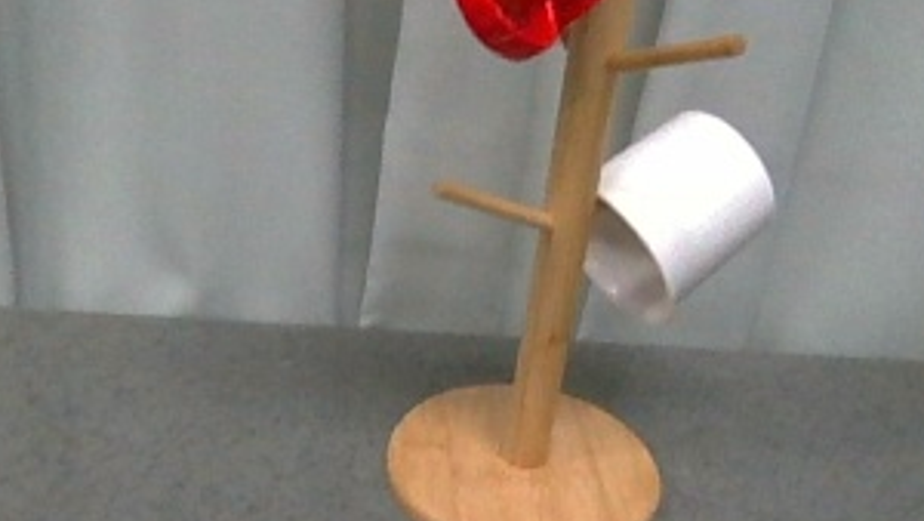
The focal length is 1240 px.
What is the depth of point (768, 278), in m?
0.69
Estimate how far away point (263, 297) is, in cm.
69.4
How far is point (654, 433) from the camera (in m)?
0.63
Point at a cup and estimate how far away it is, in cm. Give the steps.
Location: (682, 195)
Edges: (594, 283), (745, 137)
Apparent size = sqrt((745 - 594)^2 + (283 - 137)^2) = 210 px
True size: about 9.3 cm
Distance = focal length * true size / apparent size = 1240 * 9.3 / 210 = 54.9 cm
